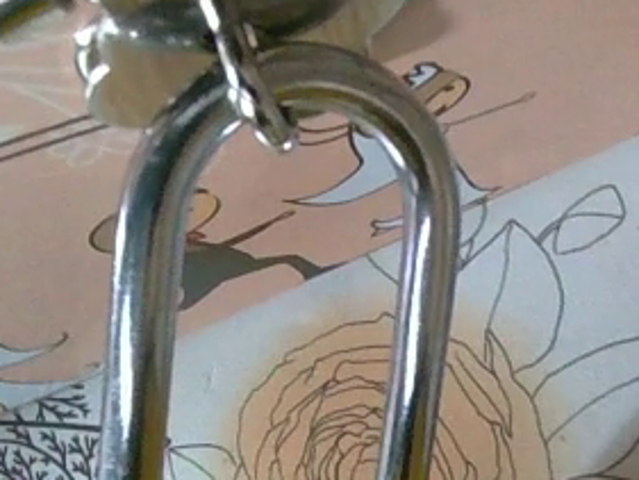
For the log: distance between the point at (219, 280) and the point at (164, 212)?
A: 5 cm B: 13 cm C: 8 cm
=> A
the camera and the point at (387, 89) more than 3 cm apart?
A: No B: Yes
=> B
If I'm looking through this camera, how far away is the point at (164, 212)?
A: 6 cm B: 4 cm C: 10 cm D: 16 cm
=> A
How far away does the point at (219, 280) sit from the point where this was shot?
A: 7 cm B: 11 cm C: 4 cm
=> B
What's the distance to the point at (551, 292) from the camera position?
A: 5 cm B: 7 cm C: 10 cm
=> C
